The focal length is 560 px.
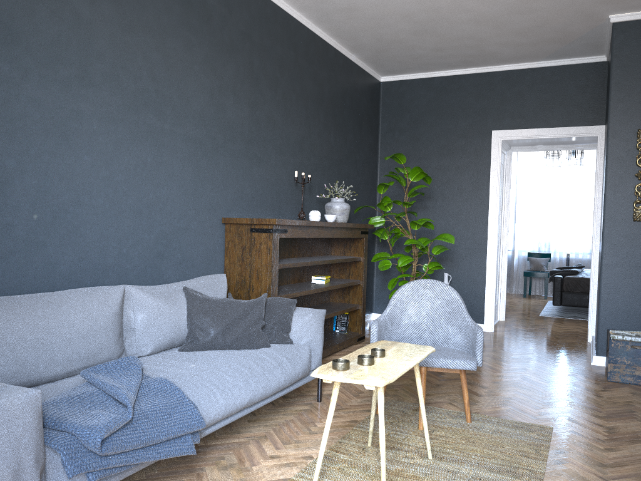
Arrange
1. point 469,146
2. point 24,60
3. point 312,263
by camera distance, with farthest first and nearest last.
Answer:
point 469,146, point 312,263, point 24,60

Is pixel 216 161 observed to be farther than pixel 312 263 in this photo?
No

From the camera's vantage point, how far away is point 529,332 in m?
6.37

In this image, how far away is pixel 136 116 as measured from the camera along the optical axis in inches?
127

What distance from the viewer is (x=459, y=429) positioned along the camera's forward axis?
123 inches

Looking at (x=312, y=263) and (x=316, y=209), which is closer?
(x=312, y=263)

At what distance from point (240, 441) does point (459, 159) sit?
459 centimetres

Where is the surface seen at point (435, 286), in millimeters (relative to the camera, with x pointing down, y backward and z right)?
(234, -3494, 727)

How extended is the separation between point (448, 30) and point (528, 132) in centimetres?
161

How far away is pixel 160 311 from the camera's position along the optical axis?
9.60 feet

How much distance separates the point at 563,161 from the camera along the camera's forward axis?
33.1 feet

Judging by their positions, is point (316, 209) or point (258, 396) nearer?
point (258, 396)

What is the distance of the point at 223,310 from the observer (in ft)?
10.1

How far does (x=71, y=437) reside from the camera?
181cm

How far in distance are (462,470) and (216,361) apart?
1.31 m

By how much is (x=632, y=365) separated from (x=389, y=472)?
8.69ft

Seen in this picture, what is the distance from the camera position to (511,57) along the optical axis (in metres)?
5.91

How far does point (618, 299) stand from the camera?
15.6ft

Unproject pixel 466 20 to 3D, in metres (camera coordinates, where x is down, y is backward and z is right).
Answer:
(-2.03, -4.94, 1.30)

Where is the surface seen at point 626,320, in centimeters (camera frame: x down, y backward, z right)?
(61, -474, 262)

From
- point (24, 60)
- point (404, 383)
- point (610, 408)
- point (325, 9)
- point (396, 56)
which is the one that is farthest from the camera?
point (396, 56)

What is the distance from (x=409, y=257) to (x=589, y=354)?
75.4 inches

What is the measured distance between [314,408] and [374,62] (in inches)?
167
